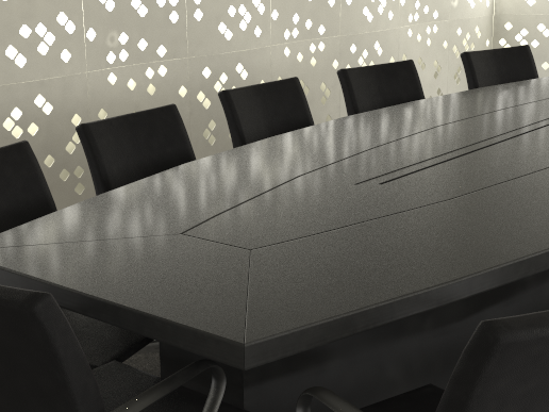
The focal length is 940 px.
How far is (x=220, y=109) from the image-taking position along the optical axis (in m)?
4.43

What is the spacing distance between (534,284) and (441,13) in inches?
153

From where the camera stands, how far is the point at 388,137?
9.22ft

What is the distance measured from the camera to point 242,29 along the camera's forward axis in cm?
456

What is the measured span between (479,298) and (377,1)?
3440mm

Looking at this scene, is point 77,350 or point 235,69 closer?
point 77,350

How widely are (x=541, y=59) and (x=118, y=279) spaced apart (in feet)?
17.2

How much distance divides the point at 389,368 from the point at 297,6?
3102 mm

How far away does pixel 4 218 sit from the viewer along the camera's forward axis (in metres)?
2.21

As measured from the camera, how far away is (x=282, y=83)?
3404 mm

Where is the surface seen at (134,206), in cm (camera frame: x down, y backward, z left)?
(0, -208, 31)

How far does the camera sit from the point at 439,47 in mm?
5987

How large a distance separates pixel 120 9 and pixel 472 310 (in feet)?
7.46

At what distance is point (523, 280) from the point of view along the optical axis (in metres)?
2.28

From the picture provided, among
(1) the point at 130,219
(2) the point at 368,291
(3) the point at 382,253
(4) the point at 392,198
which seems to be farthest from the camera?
(4) the point at 392,198

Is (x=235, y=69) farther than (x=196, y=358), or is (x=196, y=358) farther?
(x=235, y=69)

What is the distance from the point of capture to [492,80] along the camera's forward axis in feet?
13.9

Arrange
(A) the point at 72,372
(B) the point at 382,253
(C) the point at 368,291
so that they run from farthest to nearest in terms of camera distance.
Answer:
(B) the point at 382,253 > (C) the point at 368,291 > (A) the point at 72,372

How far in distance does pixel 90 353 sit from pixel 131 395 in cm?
23

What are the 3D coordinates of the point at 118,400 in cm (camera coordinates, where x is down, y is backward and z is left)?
(36, -174, 29)

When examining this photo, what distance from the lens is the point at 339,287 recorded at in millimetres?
1554

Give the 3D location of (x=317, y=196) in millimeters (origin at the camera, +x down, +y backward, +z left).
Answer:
(-21, -2146, -96)

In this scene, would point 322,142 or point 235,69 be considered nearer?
point 322,142
